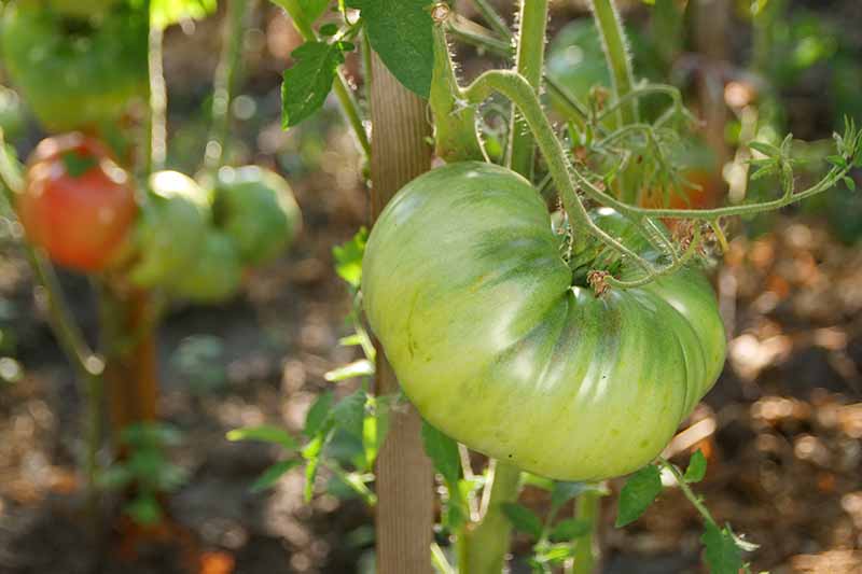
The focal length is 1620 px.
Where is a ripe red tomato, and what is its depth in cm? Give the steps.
Pixel: (77, 203)
Opposite edges: (58, 136), (96, 271)
Size in pixels = sqrt((96 - 58)^2 + (271 - 136)^2) = 140 px
Actual size ≈ 8.0 cm
Depth = focal length * actual size / size in pixels = 1620 * 8.0 / 140 = 92.6 cm
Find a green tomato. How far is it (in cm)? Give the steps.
Pixel: (533, 331)
Opposite edges: (372, 231), (682, 418)
Size in pixels = sqrt((682 - 372)^2 + (418 - 231)^2) = 362 px
Actual size ≈ 11.0 cm
Depth = focal length * actual size / size in pixels = 1620 * 11.0 / 362 = 49.2 cm
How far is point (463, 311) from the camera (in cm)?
48.2
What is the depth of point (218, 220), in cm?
108.5
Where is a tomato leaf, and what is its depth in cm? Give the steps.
Pixel: (309, 80)
Opposite edges: (283, 127), (335, 42)
Size in pixels = sqrt((335 - 283)^2 + (127 - 42)^2) = 100 px
Actual size ≈ 3.1 cm
Depth = focal length * actual size / size in pixels = 1620 * 3.1 / 100 = 50.2 cm
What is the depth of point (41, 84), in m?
0.910
